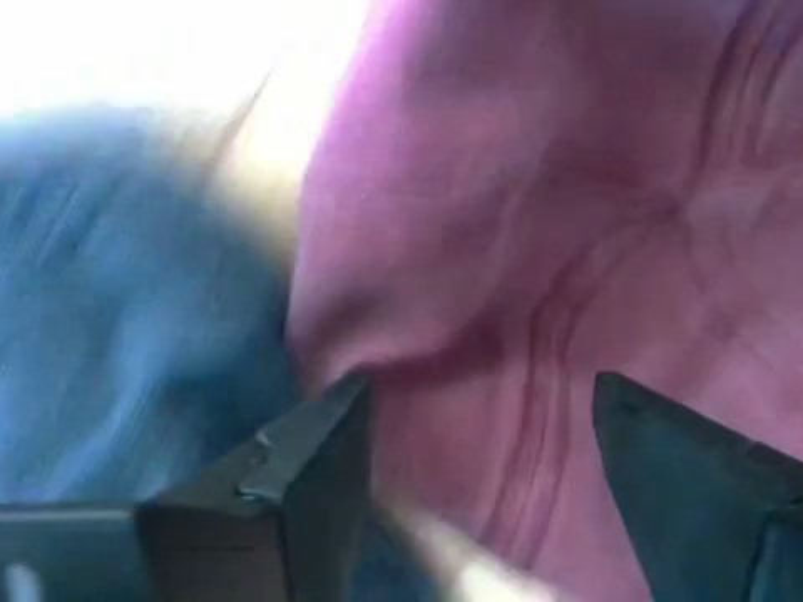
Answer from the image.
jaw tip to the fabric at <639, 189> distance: 2.4 in.
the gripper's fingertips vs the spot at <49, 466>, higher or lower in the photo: Higher.
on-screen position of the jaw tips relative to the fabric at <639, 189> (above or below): Below.
